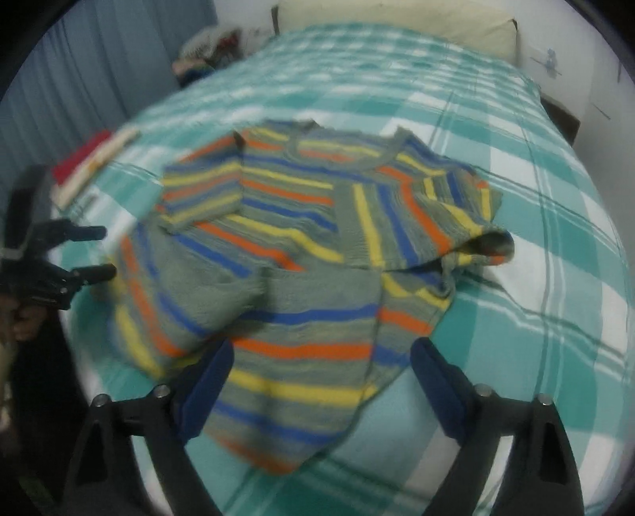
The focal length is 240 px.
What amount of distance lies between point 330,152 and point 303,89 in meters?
0.323

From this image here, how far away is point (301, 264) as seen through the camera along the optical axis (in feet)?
0.622

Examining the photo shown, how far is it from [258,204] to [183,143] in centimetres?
30.7

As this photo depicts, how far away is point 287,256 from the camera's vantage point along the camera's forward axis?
19.4cm

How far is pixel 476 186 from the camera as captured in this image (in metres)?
0.214

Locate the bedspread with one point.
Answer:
(535,237)

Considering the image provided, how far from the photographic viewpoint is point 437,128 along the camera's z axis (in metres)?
0.289

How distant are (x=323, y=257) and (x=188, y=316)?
0.357 ft

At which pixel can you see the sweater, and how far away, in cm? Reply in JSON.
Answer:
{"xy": [301, 278], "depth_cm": 18.2}

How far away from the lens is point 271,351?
0.154 m

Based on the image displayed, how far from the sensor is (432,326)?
0.148m

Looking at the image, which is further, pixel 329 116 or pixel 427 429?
pixel 329 116

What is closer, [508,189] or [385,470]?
[385,470]

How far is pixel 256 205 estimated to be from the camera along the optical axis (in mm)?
234

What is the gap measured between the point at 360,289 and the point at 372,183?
12.6 centimetres

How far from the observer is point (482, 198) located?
203 mm

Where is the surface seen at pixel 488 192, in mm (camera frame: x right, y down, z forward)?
(182, -89, 209)

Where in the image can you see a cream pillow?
(397, 24)

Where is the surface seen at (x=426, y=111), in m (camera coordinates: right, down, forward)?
(0.180, -0.278, 0.321)
